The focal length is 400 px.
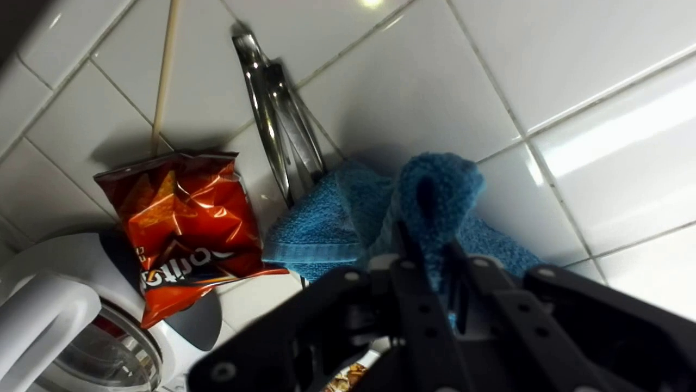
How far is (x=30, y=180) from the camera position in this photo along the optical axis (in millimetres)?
364

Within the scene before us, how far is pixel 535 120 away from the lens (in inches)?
9.90

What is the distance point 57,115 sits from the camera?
320 mm

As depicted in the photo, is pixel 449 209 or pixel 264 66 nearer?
pixel 449 209

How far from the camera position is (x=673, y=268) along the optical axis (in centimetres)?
28.6

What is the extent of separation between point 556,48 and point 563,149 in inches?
2.53

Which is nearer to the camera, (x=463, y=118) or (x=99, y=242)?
(x=463, y=118)

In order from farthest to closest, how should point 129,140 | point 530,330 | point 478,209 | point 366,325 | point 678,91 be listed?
point 129,140 > point 478,209 > point 678,91 > point 366,325 > point 530,330

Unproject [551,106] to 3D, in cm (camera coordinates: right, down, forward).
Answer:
(12.4, -5.7, 24.5)

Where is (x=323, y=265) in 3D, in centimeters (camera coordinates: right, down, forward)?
(-1.9, 4.6, 27.2)

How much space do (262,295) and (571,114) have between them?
29.8 centimetres

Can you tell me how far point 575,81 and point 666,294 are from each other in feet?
0.61

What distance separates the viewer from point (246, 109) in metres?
0.28

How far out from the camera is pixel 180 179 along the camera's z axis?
0.29m

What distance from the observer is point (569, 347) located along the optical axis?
0.271 ft

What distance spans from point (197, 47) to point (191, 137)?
0.07 metres

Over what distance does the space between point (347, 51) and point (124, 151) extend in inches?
8.03

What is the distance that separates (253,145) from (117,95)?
10.8 cm

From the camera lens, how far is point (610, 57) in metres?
0.23

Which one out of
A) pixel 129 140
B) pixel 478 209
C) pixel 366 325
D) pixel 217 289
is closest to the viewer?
pixel 366 325

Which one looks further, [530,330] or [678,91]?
[678,91]

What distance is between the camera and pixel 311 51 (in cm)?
25.6

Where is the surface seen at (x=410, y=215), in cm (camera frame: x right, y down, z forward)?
(2.3, 0.6, 15.5)
